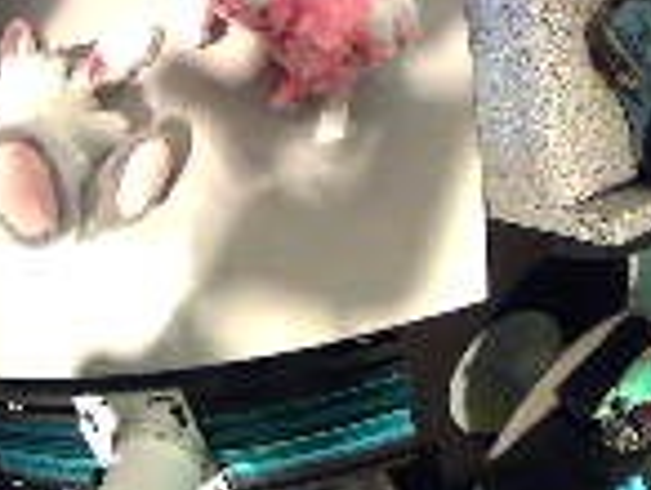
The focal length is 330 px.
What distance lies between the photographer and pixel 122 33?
212 millimetres

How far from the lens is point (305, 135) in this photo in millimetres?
255

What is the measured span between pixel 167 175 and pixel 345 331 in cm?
18.9

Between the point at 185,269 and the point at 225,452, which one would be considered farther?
the point at 225,452

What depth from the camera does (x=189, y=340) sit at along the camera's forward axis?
0.273m

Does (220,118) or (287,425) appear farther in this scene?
(287,425)

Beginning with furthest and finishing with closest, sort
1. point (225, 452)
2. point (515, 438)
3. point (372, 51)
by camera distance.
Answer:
point (515, 438), point (225, 452), point (372, 51)

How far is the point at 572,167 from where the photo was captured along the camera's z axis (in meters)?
0.654

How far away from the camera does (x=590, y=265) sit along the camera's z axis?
1293mm

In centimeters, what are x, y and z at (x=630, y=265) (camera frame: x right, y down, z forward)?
(162.8, 16.4, 134.6)

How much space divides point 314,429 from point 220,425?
100 millimetres

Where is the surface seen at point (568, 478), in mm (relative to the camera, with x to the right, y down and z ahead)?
(506, 559, 544)

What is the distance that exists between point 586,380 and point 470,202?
0.774 meters

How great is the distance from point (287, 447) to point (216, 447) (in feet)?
0.257

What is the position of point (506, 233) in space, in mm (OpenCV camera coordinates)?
(686, -31, 1162)

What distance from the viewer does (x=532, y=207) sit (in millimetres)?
780

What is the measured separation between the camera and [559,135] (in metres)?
0.632

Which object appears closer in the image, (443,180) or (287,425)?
(443,180)

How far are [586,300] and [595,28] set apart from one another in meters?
1.304

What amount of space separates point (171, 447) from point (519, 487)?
30.68 inches

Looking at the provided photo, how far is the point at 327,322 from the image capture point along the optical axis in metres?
0.289

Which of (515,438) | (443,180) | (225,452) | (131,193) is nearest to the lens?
(131,193)

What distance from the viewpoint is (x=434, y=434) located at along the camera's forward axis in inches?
51.33
